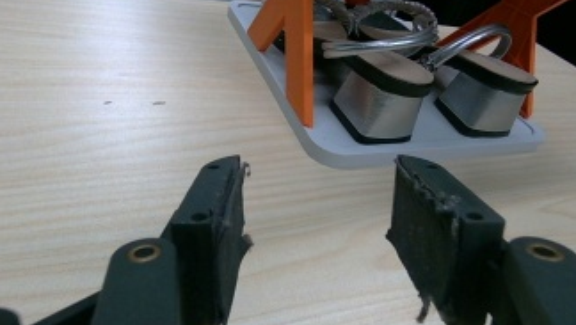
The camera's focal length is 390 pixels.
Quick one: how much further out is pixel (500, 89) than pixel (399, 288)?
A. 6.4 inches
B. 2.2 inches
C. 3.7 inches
C

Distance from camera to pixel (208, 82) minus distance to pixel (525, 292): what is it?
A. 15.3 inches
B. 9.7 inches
B

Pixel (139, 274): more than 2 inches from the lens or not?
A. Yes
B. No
A

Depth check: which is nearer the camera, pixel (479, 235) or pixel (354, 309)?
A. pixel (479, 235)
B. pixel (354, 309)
A

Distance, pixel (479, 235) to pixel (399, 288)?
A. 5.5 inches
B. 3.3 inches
A

